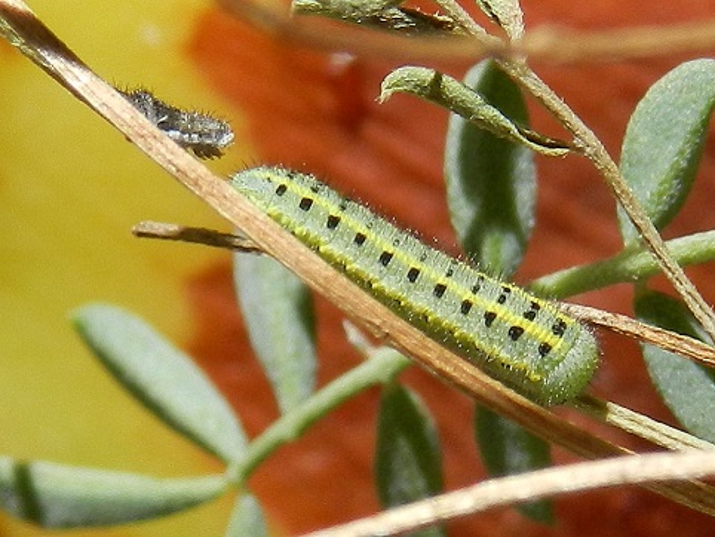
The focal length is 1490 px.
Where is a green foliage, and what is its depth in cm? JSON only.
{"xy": [490, 178], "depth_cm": 7.0}
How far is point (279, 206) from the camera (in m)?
0.067
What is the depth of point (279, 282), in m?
0.081
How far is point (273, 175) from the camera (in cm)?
6.9
